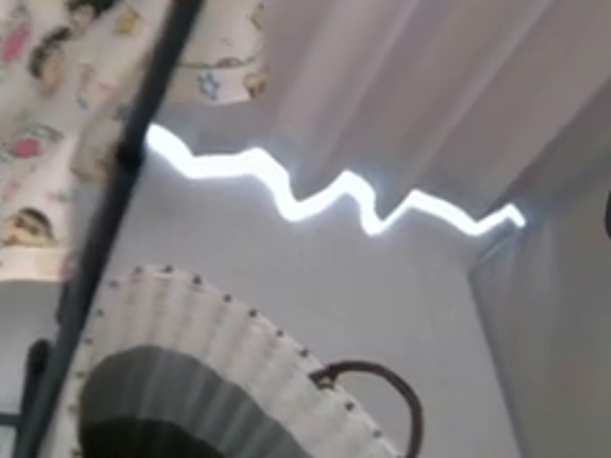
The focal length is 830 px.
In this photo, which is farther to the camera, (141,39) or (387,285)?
(387,285)

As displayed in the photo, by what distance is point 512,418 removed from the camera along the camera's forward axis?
5.241ft

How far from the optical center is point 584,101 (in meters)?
1.542

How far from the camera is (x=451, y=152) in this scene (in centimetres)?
168.4

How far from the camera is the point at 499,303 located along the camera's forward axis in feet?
5.496

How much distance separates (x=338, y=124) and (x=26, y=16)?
1114mm

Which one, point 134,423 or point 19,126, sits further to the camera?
point 134,423

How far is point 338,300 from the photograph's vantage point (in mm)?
1593

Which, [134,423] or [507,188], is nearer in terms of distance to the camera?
[134,423]

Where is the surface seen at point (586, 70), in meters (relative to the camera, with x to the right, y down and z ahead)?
(0.492, -0.282, 1.484)

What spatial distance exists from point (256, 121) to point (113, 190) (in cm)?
96.1

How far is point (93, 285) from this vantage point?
2.575 feet

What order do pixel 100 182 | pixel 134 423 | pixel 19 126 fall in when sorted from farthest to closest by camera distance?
pixel 134 423 → pixel 100 182 → pixel 19 126

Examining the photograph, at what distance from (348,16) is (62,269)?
79.9 cm

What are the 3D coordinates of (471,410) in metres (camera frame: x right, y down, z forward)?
(0.303, 0.333, 1.584)

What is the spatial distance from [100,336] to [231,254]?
0.605m

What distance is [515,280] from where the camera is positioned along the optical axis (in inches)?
65.01

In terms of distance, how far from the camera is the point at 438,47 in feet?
4.698

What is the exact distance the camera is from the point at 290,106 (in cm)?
159.0

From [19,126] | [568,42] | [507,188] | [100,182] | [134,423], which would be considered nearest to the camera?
[19,126]

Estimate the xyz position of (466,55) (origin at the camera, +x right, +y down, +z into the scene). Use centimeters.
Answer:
(27.6, -30.5, 144.8)

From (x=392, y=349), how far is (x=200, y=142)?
1.796 ft

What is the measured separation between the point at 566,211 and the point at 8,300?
39.48 inches
